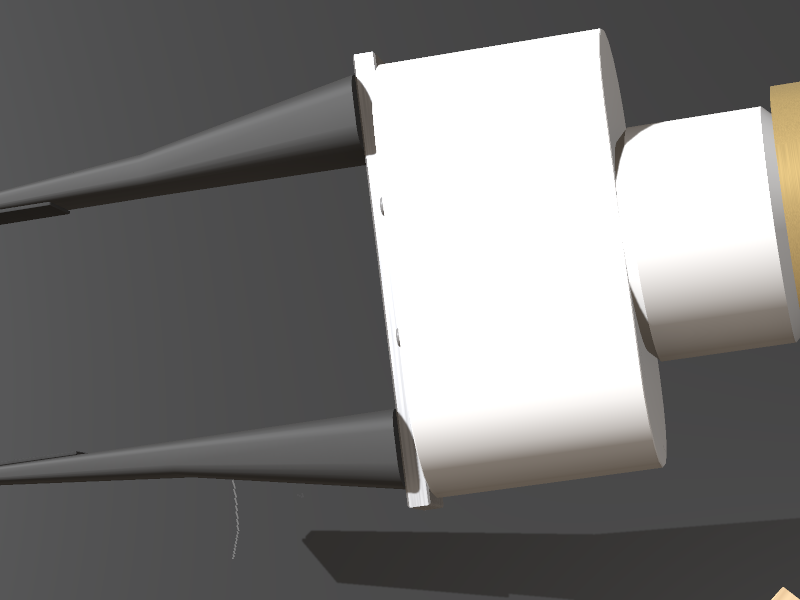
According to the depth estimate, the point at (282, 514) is 0.85 m from the camera.
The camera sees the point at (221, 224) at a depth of 0.88 m.
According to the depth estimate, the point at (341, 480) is 0.70 m from the camera.
